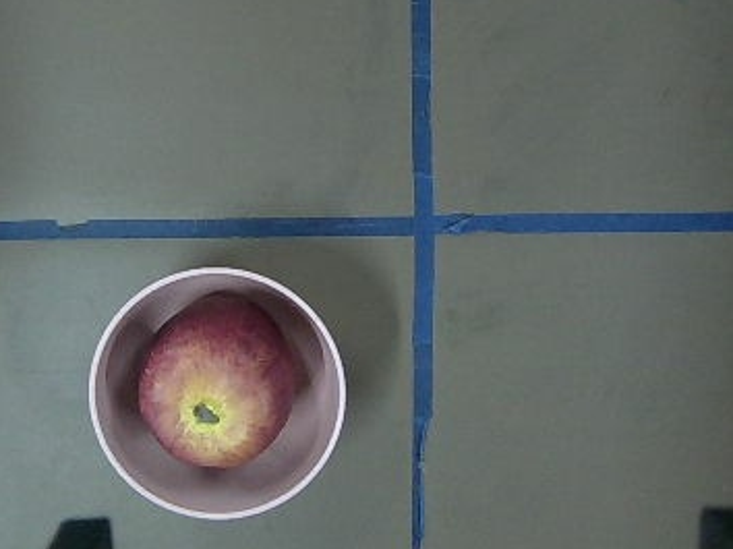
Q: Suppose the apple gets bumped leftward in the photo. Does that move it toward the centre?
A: No.
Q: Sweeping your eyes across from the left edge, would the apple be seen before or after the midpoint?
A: Before.
